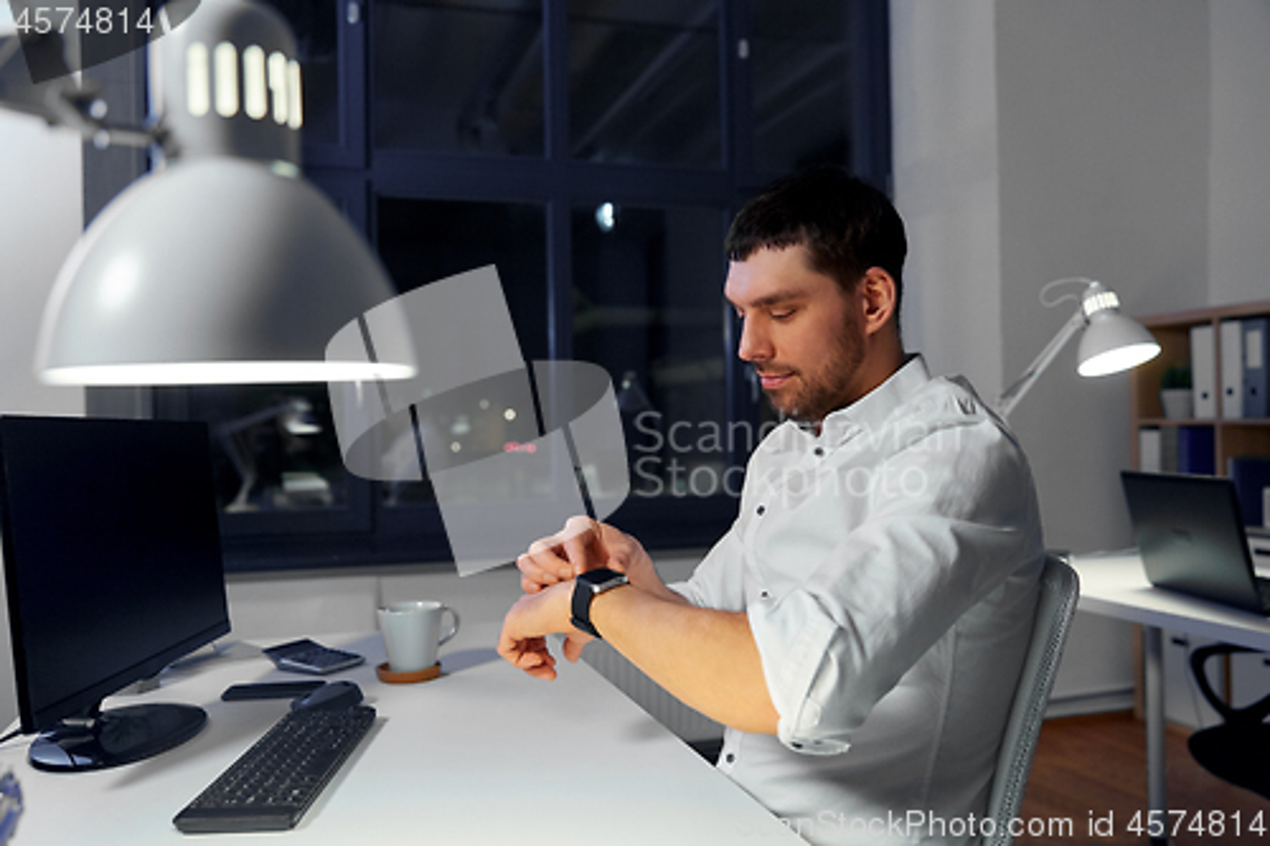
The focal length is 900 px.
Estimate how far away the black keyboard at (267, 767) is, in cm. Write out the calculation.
Edge pixels: (175, 827), (374, 710)
Physical size ≈ 24.6 cm
Size in the image = √((374 − 175)² + (827 − 710)²) = 231 px
Distance = focal length × physical size ÷ size in the image = 900 × 24.6 ÷ 231 = 95.8 cm
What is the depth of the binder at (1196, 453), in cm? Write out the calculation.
Edge pixels: (1196, 426), (1196, 474)
Physical size ≈ 16.1 cm
Size in the image = 474 − 426 = 48 px
Distance = focal length × physical size ÷ size in the image = 900 × 16.1 ÷ 48 = 301.9 cm
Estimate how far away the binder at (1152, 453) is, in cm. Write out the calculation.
Edge pixels: (1150, 428), (1150, 472)
Physical size ≈ 15.6 cm
Size in the image = 472 − 428 = 44 px
Distance = focal length × physical size ÷ size in the image = 900 × 15.6 ÷ 44 = 319.1 cm
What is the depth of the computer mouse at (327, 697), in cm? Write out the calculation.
Edge pixels: (293, 701), (363, 698)
Physical size ≈ 9.6 cm
Size in the image = √((363 − 293)² + (701 − 698)²) = 70 px
Distance = focal length × physical size ÷ size in the image = 900 × 9.6 ÷ 70 = 123.4 cm
